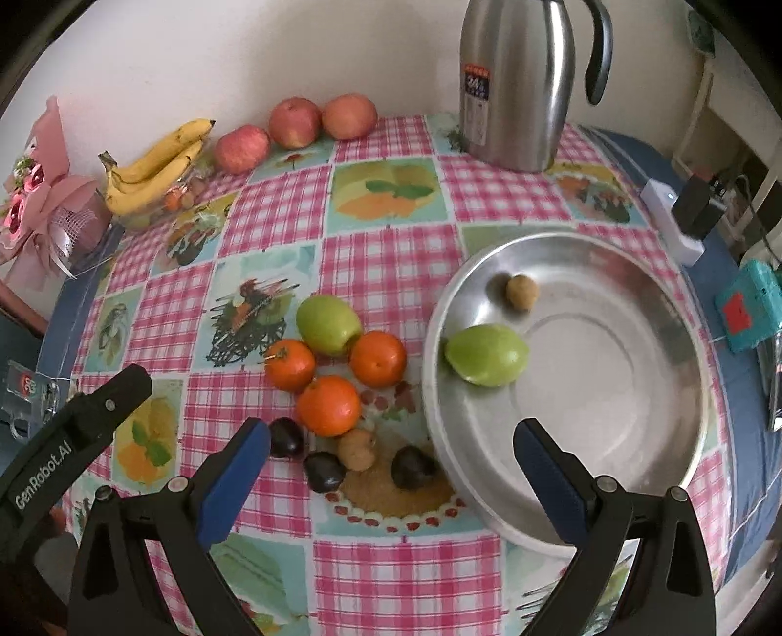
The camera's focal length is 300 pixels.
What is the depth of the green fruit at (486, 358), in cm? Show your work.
Actual span ≈ 3.8 cm
Opposite edges: (486, 324), (486, 386)
Span in pixels = 386 − 324 = 62 px
Depth = focal length × actual span ÷ span in pixels = 300 × 3.8 ÷ 62 = 18.4 cm
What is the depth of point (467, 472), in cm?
15.1
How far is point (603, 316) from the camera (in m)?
0.20
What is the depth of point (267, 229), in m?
0.28
